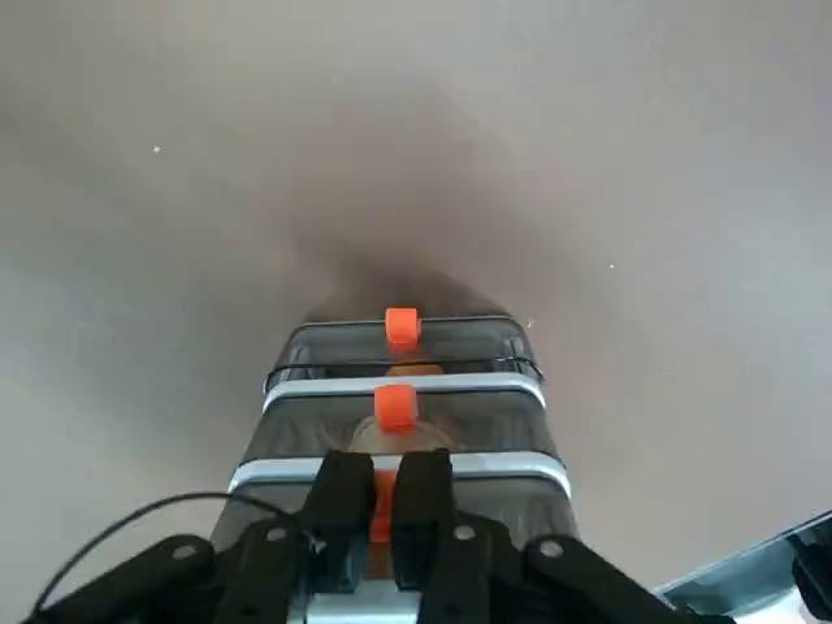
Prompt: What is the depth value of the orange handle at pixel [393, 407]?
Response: 20.2 cm.

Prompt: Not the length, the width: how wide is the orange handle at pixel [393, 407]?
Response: 1.7 cm.

